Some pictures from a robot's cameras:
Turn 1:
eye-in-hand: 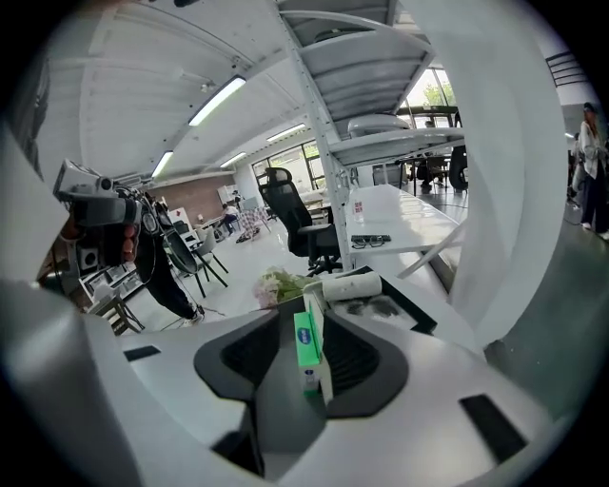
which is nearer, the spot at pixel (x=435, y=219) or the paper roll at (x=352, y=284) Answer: The paper roll at (x=352, y=284).
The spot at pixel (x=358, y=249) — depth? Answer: 0.603 metres.
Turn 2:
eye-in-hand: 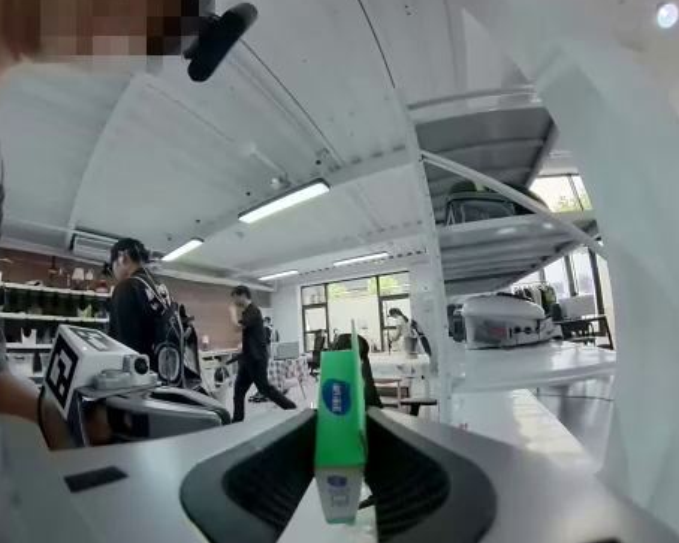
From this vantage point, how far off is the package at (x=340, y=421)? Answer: 0.081 metres.
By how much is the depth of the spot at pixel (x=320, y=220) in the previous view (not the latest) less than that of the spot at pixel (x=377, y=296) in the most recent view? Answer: 2.611 metres.
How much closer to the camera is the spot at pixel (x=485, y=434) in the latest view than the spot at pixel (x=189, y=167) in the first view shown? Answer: 3.085 metres.
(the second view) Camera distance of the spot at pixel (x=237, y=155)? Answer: 2.145 metres.
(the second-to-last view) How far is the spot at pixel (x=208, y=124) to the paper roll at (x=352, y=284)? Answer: 3.992 metres.
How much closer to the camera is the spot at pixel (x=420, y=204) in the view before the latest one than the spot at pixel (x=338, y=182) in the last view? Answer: 1.618 metres.
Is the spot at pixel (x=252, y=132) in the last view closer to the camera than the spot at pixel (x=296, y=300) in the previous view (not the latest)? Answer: No.
